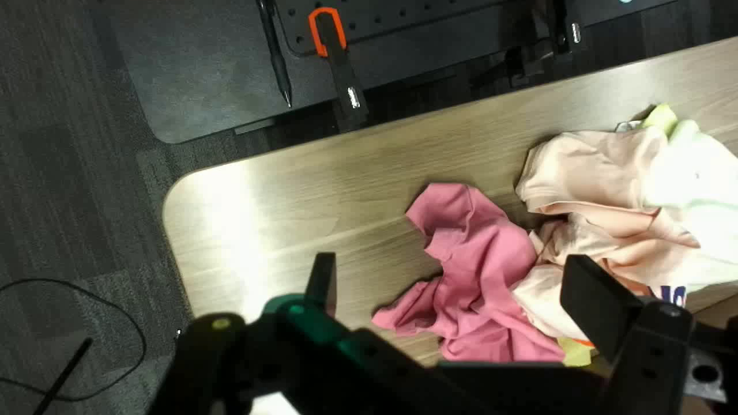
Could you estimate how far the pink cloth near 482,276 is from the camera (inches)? 17.5 in.
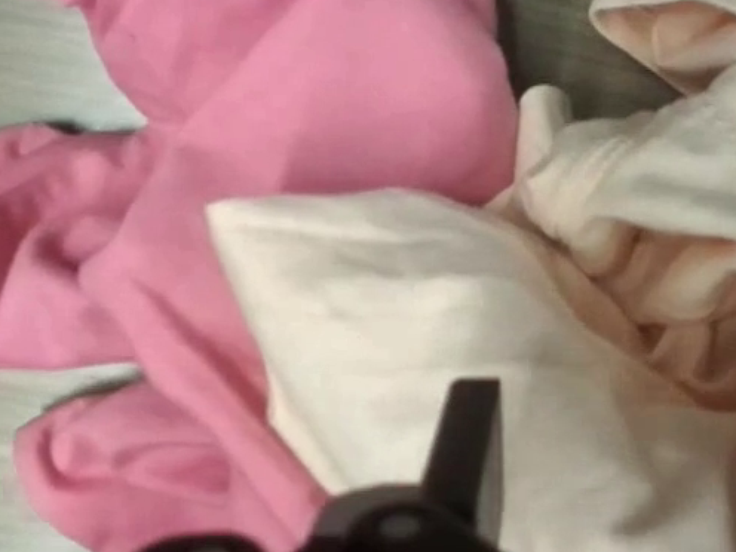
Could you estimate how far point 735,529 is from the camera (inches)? 7.5 in.
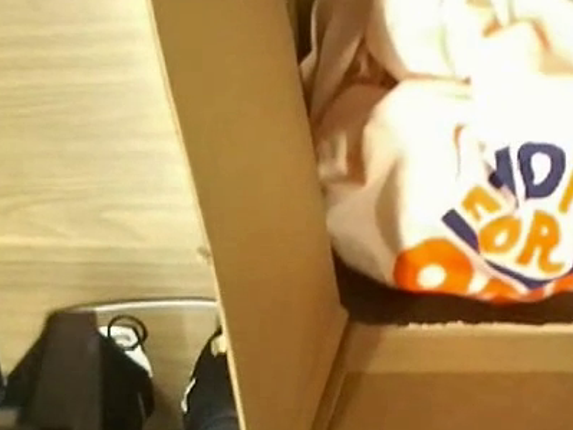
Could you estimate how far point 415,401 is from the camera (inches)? 22.8 in.
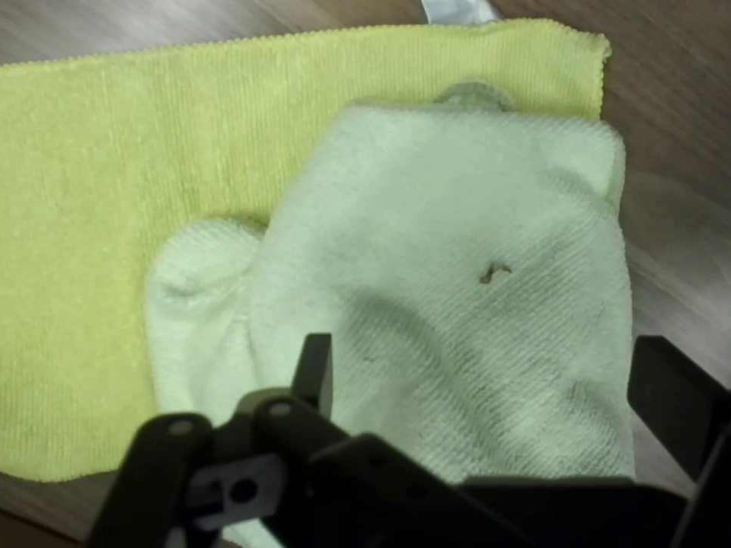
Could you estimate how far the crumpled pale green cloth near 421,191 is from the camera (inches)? 7.5 in.
